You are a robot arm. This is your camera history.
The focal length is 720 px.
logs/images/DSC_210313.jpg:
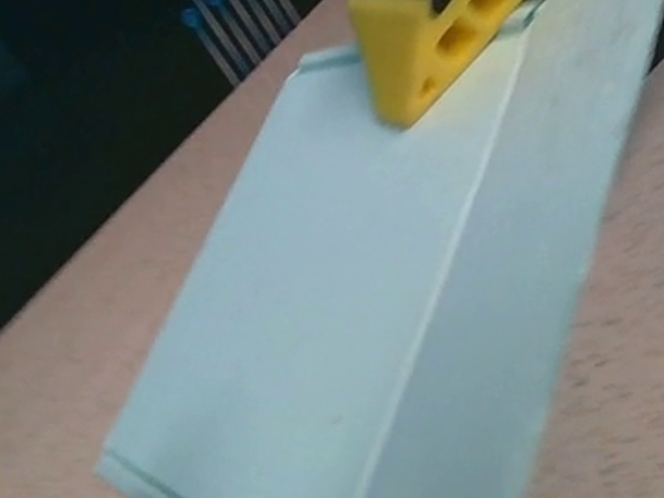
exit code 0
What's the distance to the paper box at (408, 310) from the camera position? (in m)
0.168
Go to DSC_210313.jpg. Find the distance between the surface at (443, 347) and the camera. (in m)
0.157
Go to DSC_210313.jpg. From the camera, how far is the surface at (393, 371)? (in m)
0.163
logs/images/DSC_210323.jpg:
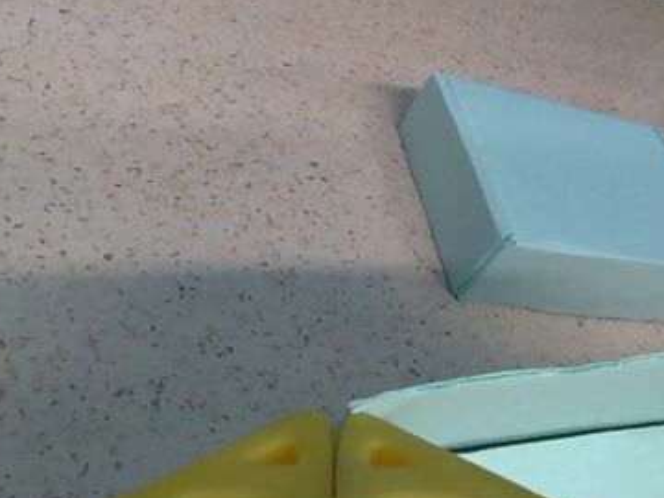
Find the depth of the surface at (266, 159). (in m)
0.317
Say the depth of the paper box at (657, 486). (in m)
0.159
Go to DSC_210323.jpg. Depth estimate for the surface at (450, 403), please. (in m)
0.126
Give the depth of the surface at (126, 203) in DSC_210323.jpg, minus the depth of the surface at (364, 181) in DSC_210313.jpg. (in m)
0.071
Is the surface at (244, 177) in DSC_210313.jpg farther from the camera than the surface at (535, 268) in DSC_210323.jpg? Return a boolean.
False
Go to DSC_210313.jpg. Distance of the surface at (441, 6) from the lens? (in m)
0.174
